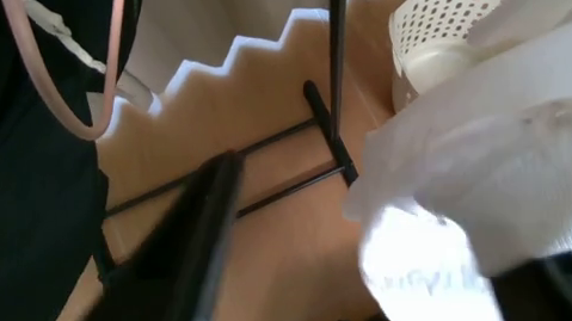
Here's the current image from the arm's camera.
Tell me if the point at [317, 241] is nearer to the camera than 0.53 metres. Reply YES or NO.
NO
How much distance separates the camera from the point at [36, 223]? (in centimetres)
The camera is 40.8 centimetres from the point at [36, 223].
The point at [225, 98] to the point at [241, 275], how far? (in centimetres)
My estimate is 54.5 centimetres.
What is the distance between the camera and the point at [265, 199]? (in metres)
About 1.145 metres from the camera.
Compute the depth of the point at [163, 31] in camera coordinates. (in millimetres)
About 1062 millimetres from the camera.
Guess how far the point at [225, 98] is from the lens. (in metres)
It's roughly 1.253 metres from the lens.
